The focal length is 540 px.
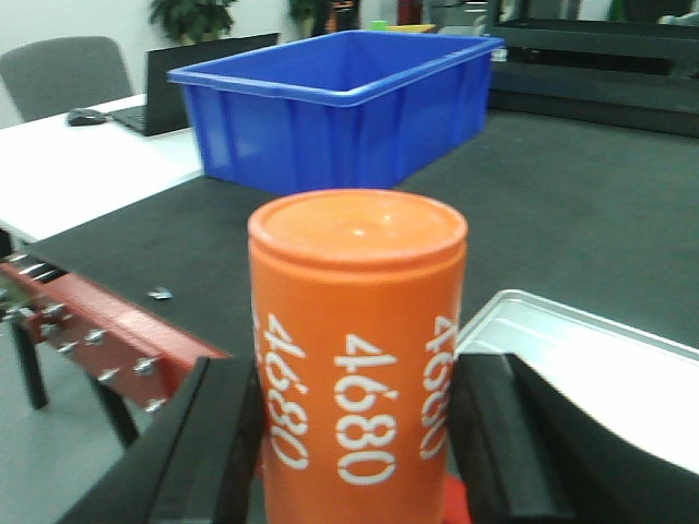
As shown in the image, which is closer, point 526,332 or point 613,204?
point 526,332

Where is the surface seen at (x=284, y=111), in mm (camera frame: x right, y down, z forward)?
(-86, -172, 715)

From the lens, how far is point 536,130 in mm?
1024

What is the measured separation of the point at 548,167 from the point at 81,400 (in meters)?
1.470

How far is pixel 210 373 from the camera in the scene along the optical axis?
0.105m

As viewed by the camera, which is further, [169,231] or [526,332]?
[169,231]

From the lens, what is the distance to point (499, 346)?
1.635 ft

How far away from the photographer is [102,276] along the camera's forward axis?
0.660 metres

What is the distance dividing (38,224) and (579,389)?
762 mm

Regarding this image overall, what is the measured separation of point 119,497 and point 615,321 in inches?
21.63

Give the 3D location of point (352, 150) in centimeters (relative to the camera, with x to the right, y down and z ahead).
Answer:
(0.3, -12.2, 71.2)

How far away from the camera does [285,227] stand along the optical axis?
0.331 feet

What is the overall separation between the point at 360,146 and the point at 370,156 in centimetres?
3.3

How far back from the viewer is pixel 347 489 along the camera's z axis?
0.104 metres

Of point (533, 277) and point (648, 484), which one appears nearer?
point (648, 484)

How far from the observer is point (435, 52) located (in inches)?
40.57

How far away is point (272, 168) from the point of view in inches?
30.72
